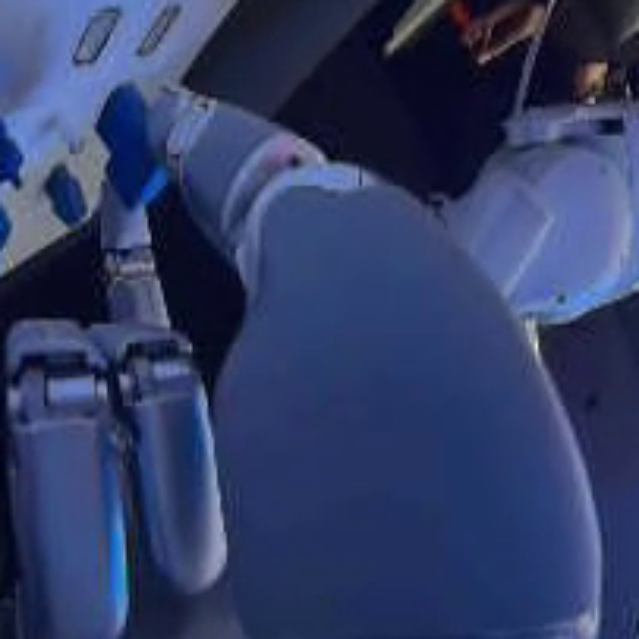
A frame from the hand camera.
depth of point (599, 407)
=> 197.2 centimeters
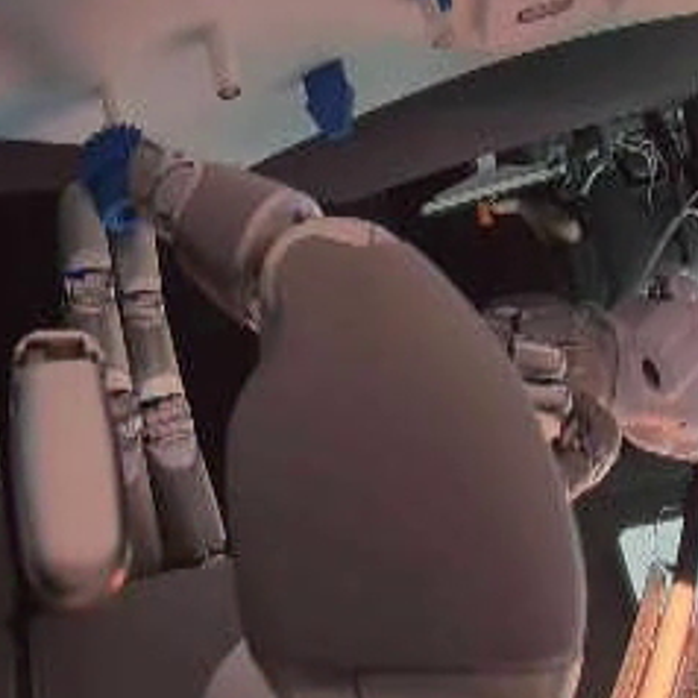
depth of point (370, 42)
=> 14.7 centimeters
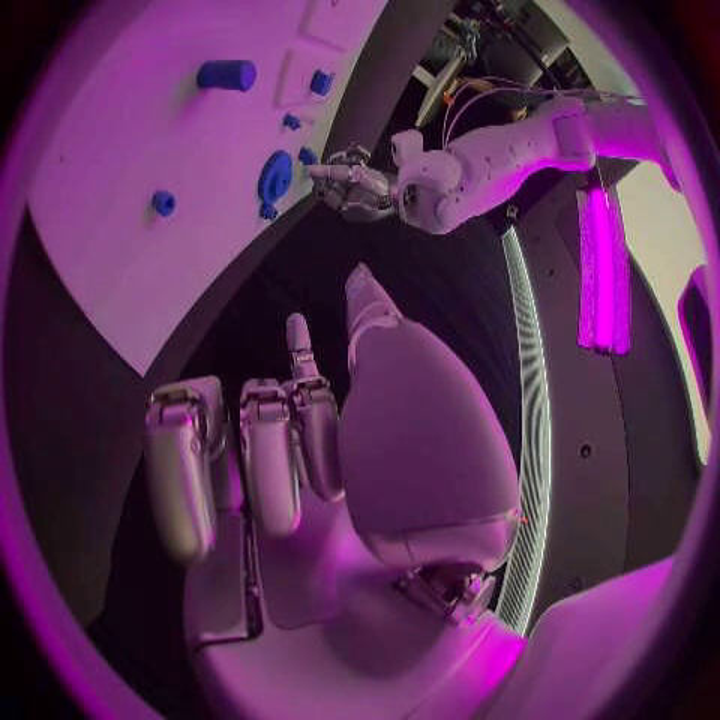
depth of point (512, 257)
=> 204.8 centimeters
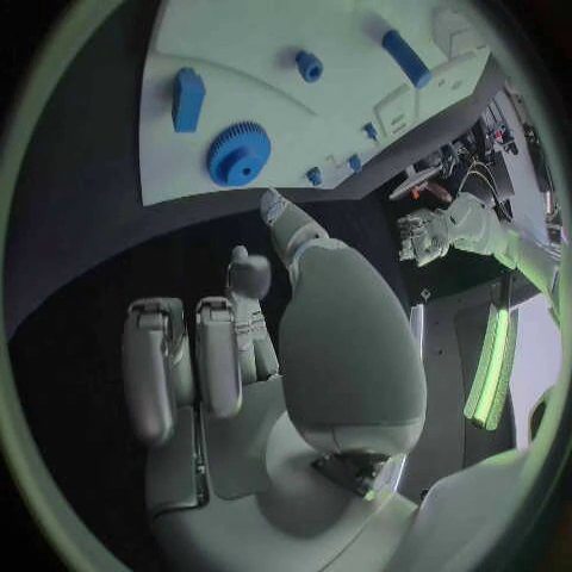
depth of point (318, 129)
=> 14.8 centimeters
